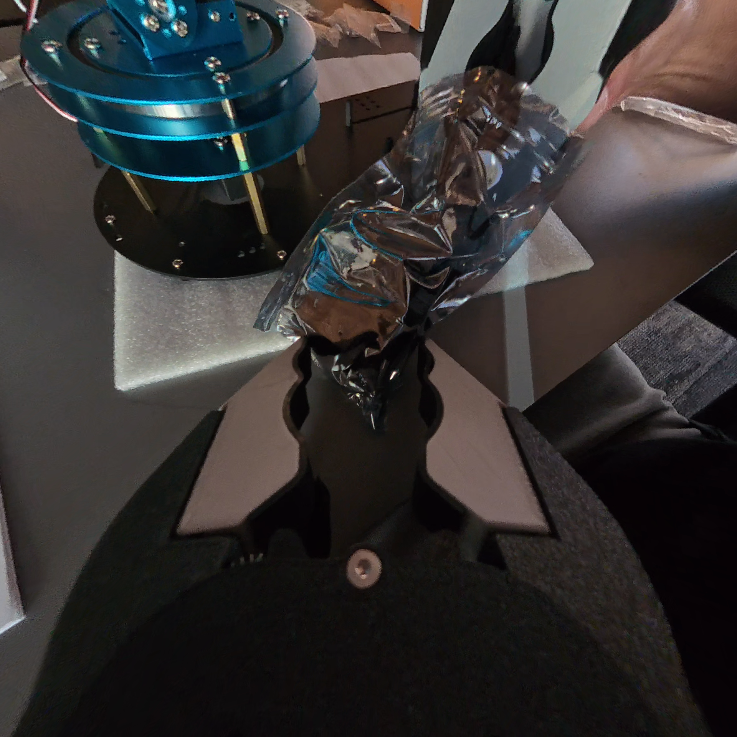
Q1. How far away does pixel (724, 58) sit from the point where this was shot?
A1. around 7.1 in

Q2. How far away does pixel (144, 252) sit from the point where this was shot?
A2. around 6.8 in

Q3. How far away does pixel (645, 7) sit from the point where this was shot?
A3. around 4.2 in

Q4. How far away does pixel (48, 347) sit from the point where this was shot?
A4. around 6.2 in

